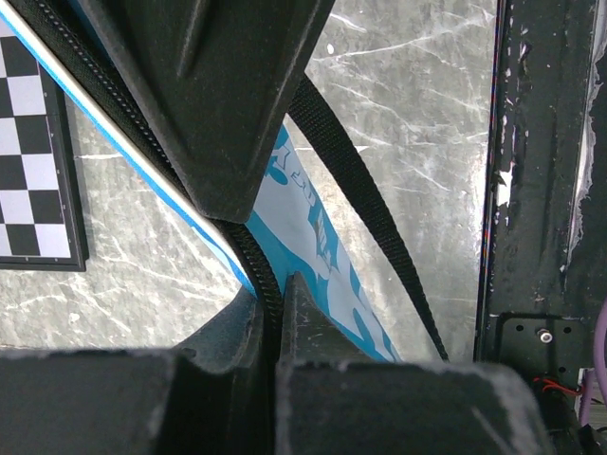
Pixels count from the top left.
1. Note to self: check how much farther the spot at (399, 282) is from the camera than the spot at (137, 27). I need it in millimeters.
From the camera, the spot at (399, 282) is more distant than the spot at (137, 27) by 313 mm.
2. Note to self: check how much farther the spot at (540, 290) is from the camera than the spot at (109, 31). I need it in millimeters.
From the camera, the spot at (540, 290) is more distant than the spot at (109, 31) by 293 mm.
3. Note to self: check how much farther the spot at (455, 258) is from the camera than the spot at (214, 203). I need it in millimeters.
From the camera, the spot at (455, 258) is more distant than the spot at (214, 203) by 279 mm.
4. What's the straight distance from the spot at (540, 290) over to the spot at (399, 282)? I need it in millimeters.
The distance of the spot at (540, 290) from the spot at (399, 282) is about 124 mm.
